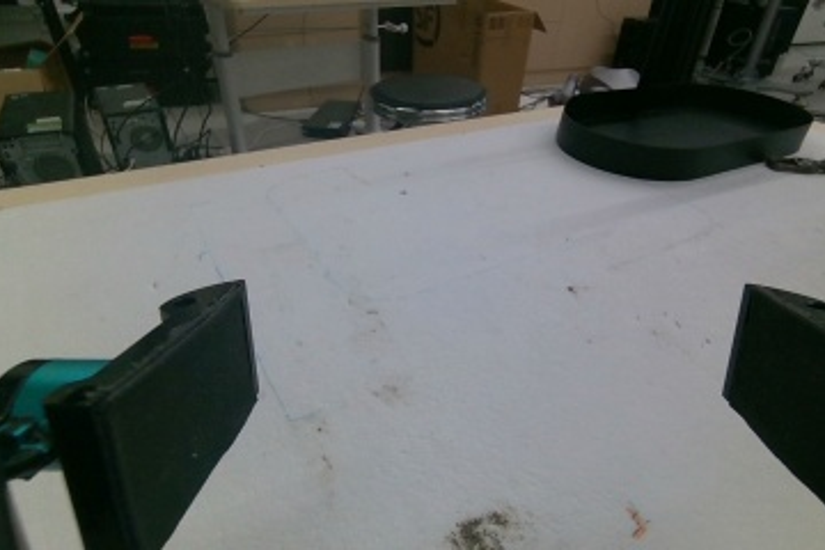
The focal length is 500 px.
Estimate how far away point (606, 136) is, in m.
0.427
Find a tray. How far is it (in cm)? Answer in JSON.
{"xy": [688, 129], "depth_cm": 55.6}
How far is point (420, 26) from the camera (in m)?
2.458
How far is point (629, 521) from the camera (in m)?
0.176
